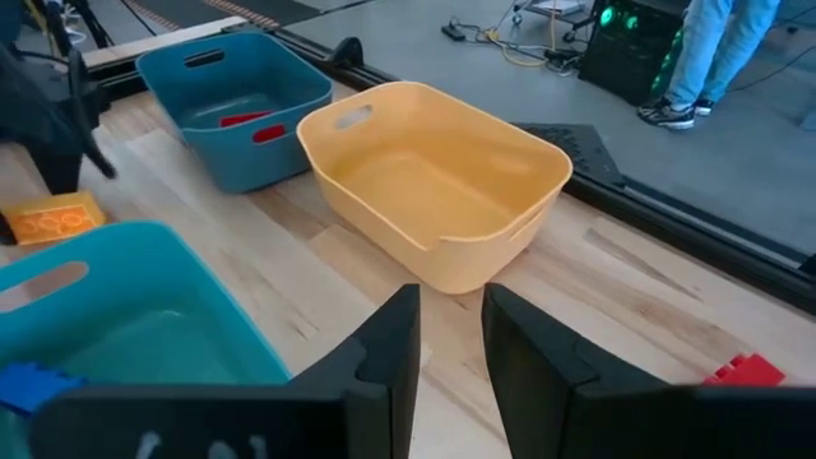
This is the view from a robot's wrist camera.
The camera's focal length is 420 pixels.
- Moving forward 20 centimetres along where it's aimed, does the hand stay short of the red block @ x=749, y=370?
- Nope.
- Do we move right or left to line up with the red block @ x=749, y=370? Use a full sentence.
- With the gripper as reference, the red block @ x=749, y=370 sits to the right.
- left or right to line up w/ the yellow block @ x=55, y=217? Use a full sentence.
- With the gripper as reference, the yellow block @ x=55, y=217 sits to the left.
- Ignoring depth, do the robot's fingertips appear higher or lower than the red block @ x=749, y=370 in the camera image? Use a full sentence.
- The robot's fingertips are higher in the camera image.
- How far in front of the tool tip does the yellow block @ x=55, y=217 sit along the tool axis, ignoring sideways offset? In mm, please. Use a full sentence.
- For the fingertips to be even with the yellow block @ x=55, y=217, the arm must advance 233 millimetres.
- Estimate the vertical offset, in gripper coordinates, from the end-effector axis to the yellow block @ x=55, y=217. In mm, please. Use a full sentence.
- For the arm to point straight at the yellow block @ x=55, y=217, its up/down shift in the gripper frame is 55 millimetres down.
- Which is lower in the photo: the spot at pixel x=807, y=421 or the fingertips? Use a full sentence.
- The spot at pixel x=807, y=421 is lower in the photo.
